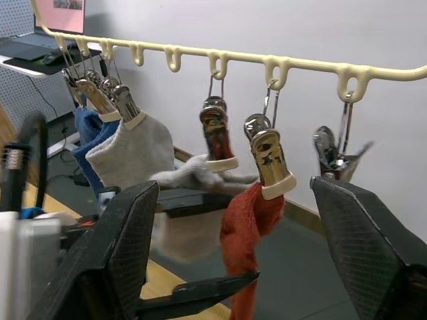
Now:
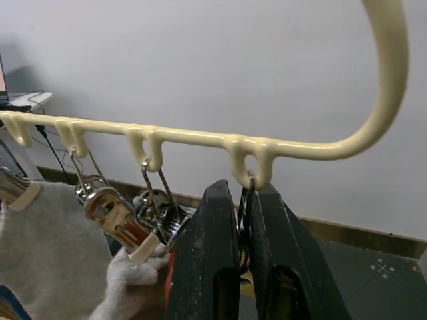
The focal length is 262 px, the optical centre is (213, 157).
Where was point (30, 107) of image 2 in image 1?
[100, 52]
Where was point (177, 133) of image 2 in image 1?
moved
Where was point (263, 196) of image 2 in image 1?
on the gripper
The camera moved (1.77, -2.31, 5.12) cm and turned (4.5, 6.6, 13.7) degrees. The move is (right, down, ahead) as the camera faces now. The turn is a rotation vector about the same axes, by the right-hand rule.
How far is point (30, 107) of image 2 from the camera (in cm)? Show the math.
Match in image 1: (100, 52)
Lens distortion: small
Corrected for the turn = (100, 52) rotated by (-4.5, -6.6, -13.7) degrees = (45, 103)
Shift in x = 45 - 30 = 15 px
Pixels from centre = 45 - 213 = -168 px
Depth = (focal length · move right - pixels from centre · move ahead) / shift = (262 · 1.77 - (-168) · 5.12) / 15 = (463.74 - (-860.16)) / 15 = 1323.9 / 15 = 88.3 cm
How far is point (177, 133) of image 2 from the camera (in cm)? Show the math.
Match in image 1: it moved, so can't triangulate
Depth ≈ 9.4 cm
